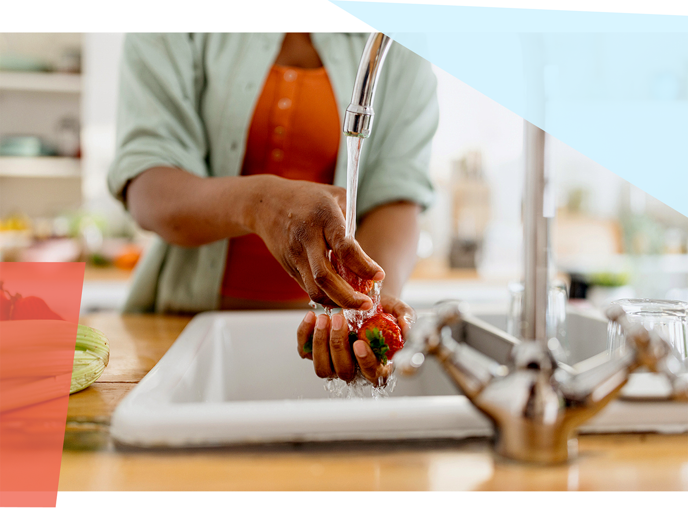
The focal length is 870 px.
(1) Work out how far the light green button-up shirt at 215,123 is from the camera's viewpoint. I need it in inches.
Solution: Depth: 44.1 in.
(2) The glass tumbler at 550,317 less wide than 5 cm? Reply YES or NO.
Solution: NO
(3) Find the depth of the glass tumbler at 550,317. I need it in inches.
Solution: Somewhere near 37.6 in.
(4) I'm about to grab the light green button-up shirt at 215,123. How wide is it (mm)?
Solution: Roughly 438 mm.
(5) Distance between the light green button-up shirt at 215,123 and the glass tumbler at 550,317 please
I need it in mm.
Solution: I'd say 489 mm.
